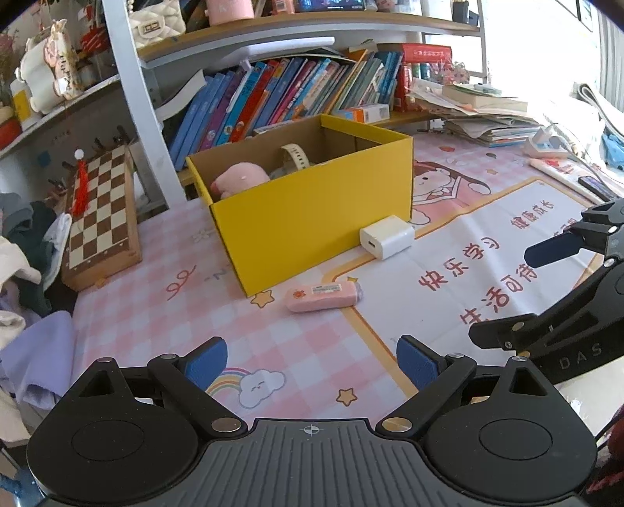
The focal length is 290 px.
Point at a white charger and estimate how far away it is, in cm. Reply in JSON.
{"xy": [386, 236], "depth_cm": 31.6}
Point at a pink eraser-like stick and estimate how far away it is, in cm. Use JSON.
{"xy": [324, 297], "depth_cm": 27.4}
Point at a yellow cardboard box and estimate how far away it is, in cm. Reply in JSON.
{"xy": [312, 218], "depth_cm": 29.5}
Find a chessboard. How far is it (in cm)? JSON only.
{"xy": [101, 218], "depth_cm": 38.4}
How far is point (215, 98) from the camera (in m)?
0.52
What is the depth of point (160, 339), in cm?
28.5
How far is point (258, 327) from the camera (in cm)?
28.1
